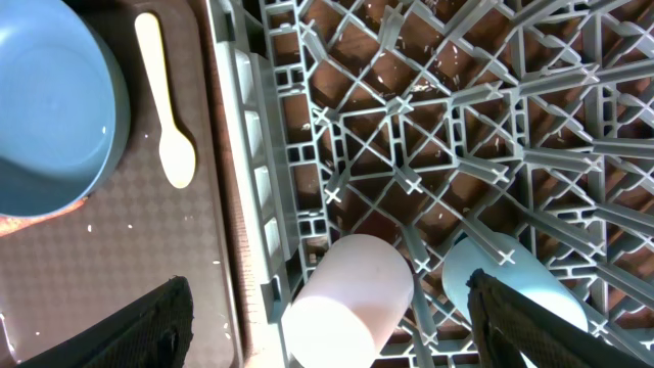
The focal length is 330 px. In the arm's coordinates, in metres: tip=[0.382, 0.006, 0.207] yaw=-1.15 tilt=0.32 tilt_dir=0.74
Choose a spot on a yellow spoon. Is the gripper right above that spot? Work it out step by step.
Yellow spoon: at (176, 149)
Spot straight below the gripper: (349, 193)
Error right in the image: about -0.164 m
Error up in the image: about 0.038 m
Image right, in the arm's axes = (cos(yaw), sin(yaw)) = (cos(-1.15), sin(-1.15)) = (0.408, -0.913)
Image up, in the arm's axes = (-sin(yaw), cos(yaw)) = (0.913, 0.408)
Move = error right * image right + error up * image up = -0.164 * (0.408, -0.913) + 0.038 * (0.913, 0.408) = (-0.032, 0.165) m
New position = tip + move = (0.382, 0.006) + (-0.032, 0.165) = (0.350, 0.171) m
Distance to move = sqrt((-0.032)^2 + 0.165^2) = 0.168 m
Lined up (within 0.02 m)? 0.168 >= 0.02, so no
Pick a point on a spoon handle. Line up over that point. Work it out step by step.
Spoon handle: at (146, 24)
Spot straight below the gripper: (349, 193)
Error right in the image: about -0.185 m
Error up in the image: about 0.152 m
Image right, in the arm's axes = (cos(yaw), sin(yaw)) = (cos(-1.15), sin(-1.15)) = (0.408, -0.913)
Image up, in the arm's axes = (-sin(yaw), cos(yaw)) = (0.913, 0.408)
Move = error right * image right + error up * image up = -0.185 * (0.408, -0.913) + 0.152 * (0.913, 0.408) = (0.063, 0.231) m
New position = tip + move = (0.382, 0.006) + (0.063, 0.231) = (0.445, 0.237) m
Distance to move = sqrt(0.063^2 + 0.231^2) = 0.239 m
Lined up before moving (within 0.02 m)? 0.239 >= 0.02, so no
